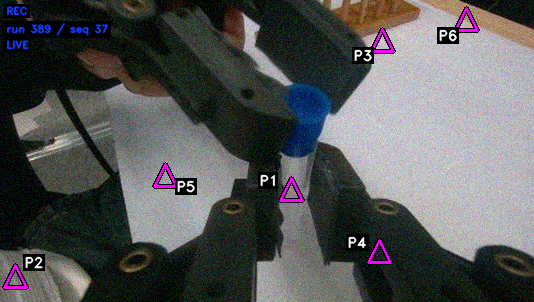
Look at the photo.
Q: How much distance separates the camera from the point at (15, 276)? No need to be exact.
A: around 21 cm
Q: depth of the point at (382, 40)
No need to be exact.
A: around 37 cm
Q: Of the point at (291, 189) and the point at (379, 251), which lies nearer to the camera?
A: the point at (379, 251)
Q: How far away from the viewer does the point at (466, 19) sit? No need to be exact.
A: around 43 cm
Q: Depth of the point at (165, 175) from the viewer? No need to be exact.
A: around 25 cm
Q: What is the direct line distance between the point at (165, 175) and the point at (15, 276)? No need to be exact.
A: around 13 cm
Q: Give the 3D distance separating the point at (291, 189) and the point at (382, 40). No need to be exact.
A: around 36 cm
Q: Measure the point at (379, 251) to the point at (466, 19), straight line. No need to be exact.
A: around 53 cm
